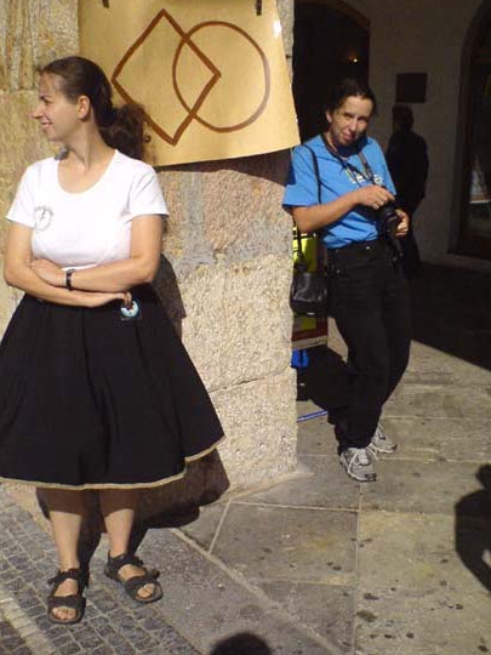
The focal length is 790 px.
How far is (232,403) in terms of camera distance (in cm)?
350

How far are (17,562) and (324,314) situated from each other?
1709mm

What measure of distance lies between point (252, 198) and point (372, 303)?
72 centimetres

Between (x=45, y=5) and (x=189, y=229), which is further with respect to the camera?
(x=189, y=229)

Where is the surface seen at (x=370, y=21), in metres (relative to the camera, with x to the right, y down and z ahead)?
(1.41, -3.46, 8.87)

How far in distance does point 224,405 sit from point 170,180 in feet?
3.36

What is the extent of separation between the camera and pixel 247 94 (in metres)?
3.16

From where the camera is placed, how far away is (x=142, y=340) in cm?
264

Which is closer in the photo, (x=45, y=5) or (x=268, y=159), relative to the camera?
(x=45, y=5)

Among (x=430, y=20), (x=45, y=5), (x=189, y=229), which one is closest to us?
(x=45, y=5)

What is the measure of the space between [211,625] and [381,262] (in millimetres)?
1700

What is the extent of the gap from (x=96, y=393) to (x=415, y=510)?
1.63 metres

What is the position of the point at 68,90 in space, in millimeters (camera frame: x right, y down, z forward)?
(-546, -731, 2429)

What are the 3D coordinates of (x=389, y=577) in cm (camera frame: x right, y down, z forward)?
(54, 94, 300)

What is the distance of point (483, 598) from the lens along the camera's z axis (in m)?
2.87

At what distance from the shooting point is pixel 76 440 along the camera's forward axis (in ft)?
8.54

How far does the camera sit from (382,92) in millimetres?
8905

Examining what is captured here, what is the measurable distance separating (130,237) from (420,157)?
5462mm

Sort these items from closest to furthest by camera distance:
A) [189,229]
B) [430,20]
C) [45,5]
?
[45,5] → [189,229] → [430,20]

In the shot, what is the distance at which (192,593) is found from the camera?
2879 mm

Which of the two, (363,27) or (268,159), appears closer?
(268,159)

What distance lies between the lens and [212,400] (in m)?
3.42

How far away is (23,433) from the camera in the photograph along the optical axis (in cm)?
260
